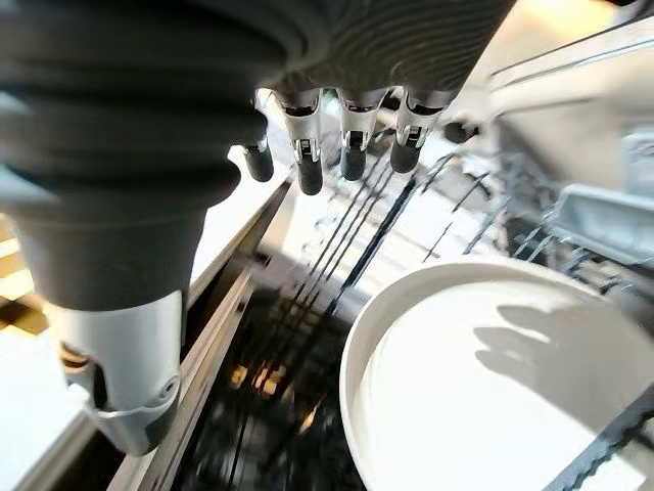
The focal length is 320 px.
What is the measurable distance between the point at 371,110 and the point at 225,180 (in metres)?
0.08

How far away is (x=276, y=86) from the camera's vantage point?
8.2cm

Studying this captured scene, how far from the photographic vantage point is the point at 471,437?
199 millimetres

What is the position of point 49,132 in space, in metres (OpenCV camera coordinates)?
(-0.035, -0.017, 0.043)

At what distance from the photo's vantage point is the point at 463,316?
229 mm

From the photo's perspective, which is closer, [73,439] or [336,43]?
[336,43]

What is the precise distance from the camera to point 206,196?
2.36 inches

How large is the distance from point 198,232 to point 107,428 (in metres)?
0.05

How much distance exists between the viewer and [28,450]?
5.06 inches

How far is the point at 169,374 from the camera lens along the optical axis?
81 mm

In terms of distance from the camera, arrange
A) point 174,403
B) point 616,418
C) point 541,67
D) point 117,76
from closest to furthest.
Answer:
point 117,76, point 174,403, point 616,418, point 541,67

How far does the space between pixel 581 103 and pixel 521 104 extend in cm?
7.4

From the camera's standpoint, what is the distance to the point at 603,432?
5.58 inches

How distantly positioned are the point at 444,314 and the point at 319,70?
0.21 metres

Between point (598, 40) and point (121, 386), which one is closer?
point (121, 386)

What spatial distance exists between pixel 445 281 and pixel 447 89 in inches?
7.19

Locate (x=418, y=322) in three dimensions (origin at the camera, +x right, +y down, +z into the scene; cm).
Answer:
(8.2, 4.8, 24.3)

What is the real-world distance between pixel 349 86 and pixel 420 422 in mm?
216

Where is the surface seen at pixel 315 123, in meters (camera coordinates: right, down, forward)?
(0.002, -0.056, 0.134)

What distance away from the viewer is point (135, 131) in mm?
45

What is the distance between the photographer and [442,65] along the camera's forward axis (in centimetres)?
6.9

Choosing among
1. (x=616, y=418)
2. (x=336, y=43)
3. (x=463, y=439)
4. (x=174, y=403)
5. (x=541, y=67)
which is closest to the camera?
(x=336, y=43)

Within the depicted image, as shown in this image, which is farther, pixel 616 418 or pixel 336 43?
pixel 616 418
